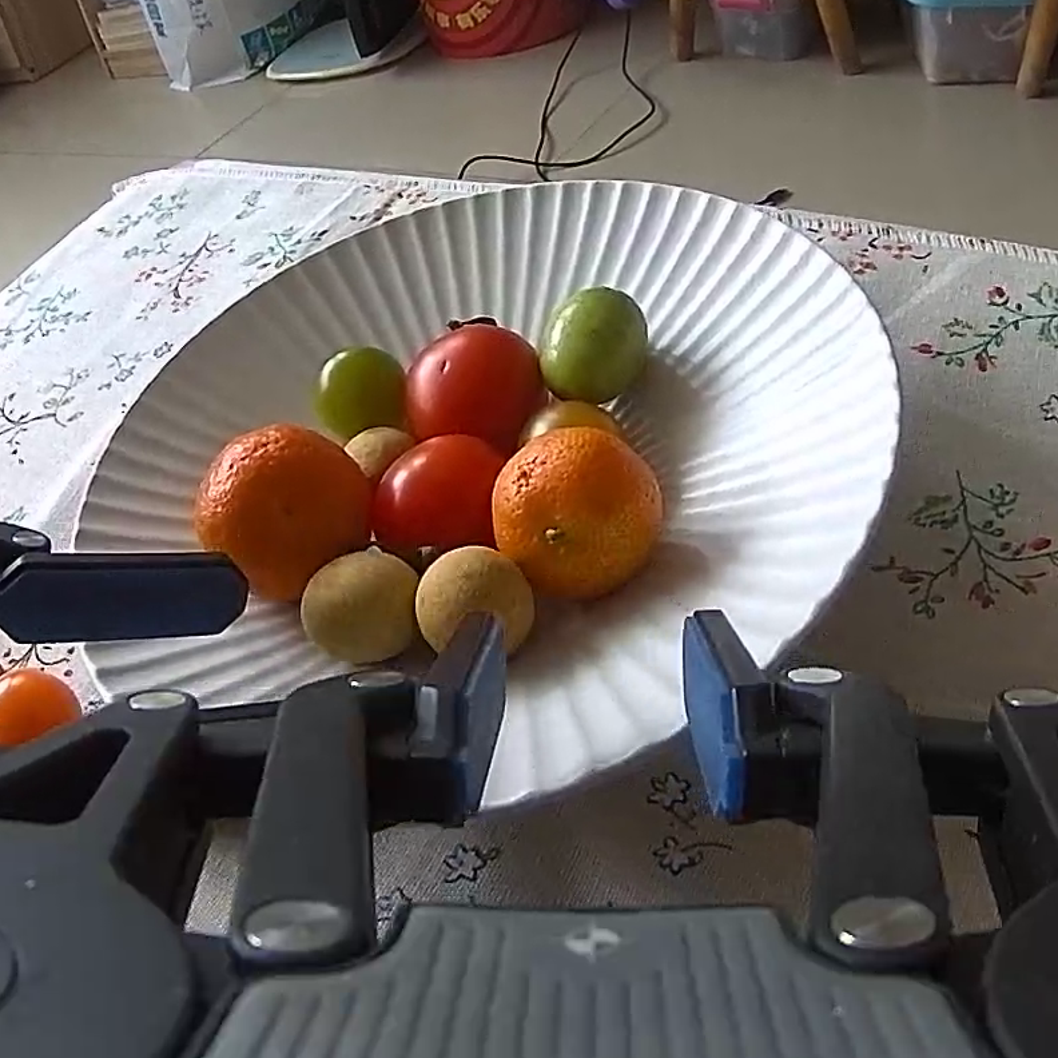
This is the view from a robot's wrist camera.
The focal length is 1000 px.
- Wedging a spacer between the light green round fruit at (362, 596) and the orange at (577, 506), should it be placed just left or right of the light green round fruit at (362, 596) in the image?
- right
- If the photo were rotated 90 degrees clockwise, would the orange at (577, 506) appear below or above the light green round fruit at (362, 596)?
- below
- Suppose the white ribbed plate at (763, 416) gets bumped rightward in the photo. Does that move it toward the centre?
- no
